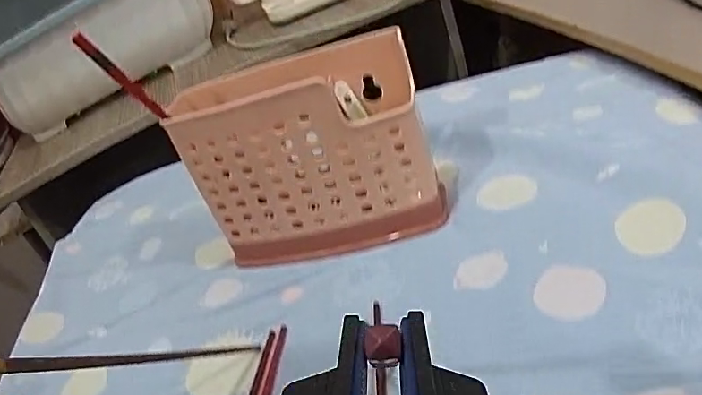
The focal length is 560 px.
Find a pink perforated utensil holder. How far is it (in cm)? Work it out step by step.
Position in the image: (293, 179)
Endpoints: (277, 62), (332, 254)
Size in pixels = sqrt((332 - 277)**2 + (254 - 62)**2) = 200 px
Real size ~ 16.2 cm
Depth = focal length * real size / size in pixels = 560 * 16.2 / 200 = 45.4 cm
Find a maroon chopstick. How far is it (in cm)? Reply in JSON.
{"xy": [89, 49], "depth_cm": 34.1}
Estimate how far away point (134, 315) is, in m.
0.455
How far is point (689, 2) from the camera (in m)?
0.560
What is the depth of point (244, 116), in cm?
38.1
